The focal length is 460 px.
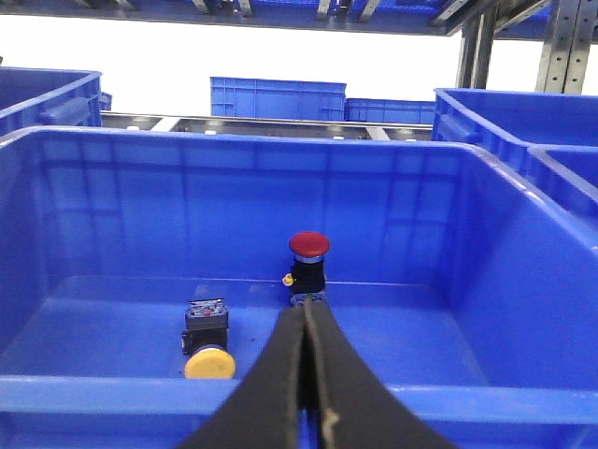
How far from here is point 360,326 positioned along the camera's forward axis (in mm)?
412

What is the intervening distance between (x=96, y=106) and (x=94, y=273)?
267 mm

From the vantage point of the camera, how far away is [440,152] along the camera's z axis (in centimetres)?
40.8

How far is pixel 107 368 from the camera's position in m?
0.343

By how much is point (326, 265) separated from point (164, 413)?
1.043ft

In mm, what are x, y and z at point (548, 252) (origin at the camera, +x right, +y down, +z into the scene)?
(152, 23, 284)

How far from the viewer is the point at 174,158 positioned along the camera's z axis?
40.3cm

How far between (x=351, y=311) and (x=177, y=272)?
0.175 metres

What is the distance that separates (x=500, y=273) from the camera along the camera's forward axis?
0.346 m

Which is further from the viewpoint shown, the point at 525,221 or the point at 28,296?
the point at 28,296

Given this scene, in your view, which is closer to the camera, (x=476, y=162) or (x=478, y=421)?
(x=478, y=421)

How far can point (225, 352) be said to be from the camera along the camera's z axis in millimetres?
332

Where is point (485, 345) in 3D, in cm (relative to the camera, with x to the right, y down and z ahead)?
(14.4, 10.3, 36.2)

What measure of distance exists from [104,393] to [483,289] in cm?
30.9

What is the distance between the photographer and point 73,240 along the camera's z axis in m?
0.435

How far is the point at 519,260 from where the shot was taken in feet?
1.048

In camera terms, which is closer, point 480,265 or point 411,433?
point 411,433

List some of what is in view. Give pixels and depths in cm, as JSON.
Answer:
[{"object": "red-capped button", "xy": [308, 258], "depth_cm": 39.4}, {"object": "yellow-capped button", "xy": [208, 350], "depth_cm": 32.3}, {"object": "blue box", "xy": [201, 396], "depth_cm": 14.9}]
